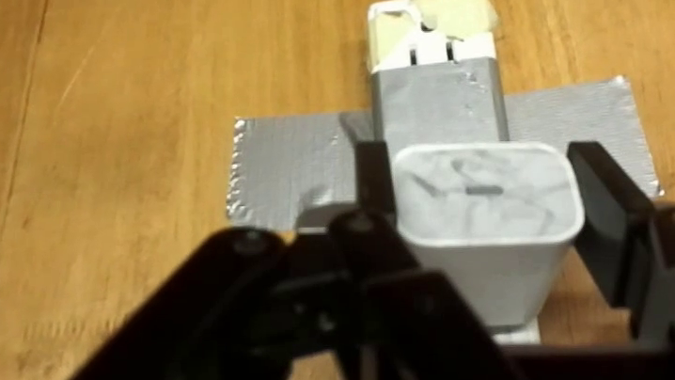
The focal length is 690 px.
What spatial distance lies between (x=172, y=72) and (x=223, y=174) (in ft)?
0.187

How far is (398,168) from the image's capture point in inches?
6.22

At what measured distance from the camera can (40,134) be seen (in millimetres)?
303

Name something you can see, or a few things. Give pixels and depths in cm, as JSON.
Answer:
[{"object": "charging adaptor", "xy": [481, 206], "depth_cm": 15.1}]

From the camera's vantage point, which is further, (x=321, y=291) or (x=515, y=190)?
(x=515, y=190)

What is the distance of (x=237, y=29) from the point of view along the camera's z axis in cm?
30.0

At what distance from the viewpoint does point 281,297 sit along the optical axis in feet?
0.374

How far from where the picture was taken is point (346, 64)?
0.923 feet

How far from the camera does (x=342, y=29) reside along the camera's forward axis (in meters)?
0.288

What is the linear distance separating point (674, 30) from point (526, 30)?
55mm

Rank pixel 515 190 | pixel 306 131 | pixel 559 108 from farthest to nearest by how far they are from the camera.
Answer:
pixel 306 131 → pixel 559 108 → pixel 515 190

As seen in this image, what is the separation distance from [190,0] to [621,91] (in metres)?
0.189

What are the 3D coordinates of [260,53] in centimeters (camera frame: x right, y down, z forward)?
(-3.2, -5.8, 29.3)

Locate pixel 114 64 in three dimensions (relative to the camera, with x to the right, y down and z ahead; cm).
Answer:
(-9.8, -5.6, 30.8)

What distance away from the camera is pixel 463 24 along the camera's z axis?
0.792 feet

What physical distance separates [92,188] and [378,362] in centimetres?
21.8

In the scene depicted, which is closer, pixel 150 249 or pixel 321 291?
pixel 321 291

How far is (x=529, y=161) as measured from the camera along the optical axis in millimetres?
156
